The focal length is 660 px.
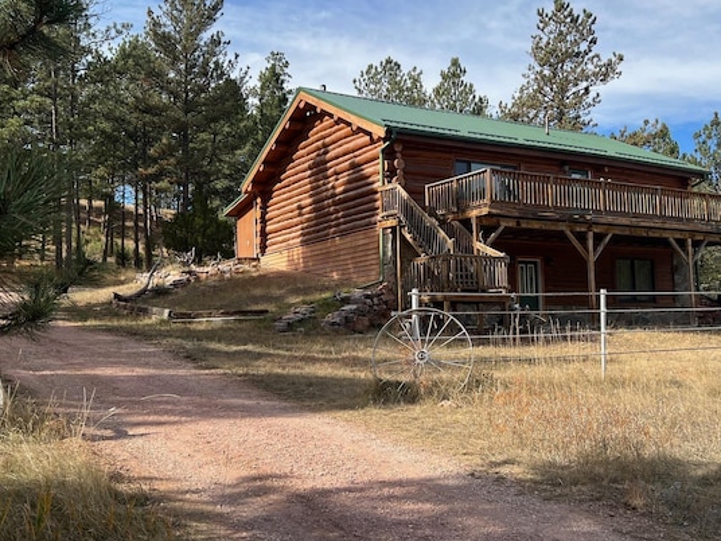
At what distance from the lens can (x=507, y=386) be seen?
30.1ft

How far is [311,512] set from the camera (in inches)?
195

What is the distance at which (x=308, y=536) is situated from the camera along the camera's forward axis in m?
4.51

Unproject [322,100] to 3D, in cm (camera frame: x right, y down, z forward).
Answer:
(-128, -571, 2199)

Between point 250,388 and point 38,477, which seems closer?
point 38,477

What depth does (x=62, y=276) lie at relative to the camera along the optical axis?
3.39m

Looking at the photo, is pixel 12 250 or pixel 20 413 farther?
pixel 20 413

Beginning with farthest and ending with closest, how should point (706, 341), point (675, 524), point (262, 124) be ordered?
point (262, 124)
point (706, 341)
point (675, 524)

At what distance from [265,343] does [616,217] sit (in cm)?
1145

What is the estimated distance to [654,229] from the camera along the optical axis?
20638mm

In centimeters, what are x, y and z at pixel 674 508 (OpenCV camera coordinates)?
(242, 183, 501)

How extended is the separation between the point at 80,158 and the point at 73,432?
4604 millimetres

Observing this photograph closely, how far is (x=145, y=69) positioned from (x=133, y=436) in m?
34.0

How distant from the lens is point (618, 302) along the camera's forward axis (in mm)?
24313

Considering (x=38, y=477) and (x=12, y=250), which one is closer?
(x=12, y=250)

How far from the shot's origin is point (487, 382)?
9254 millimetres

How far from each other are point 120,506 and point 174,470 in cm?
113

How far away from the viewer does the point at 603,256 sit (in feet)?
80.1

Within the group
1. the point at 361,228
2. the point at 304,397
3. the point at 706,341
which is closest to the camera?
the point at 304,397

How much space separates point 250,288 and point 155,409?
14.9 metres

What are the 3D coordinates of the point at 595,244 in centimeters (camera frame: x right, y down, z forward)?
(840, -94, 2321)

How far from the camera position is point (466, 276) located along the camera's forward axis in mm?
15262

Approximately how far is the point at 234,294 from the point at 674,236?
14789mm
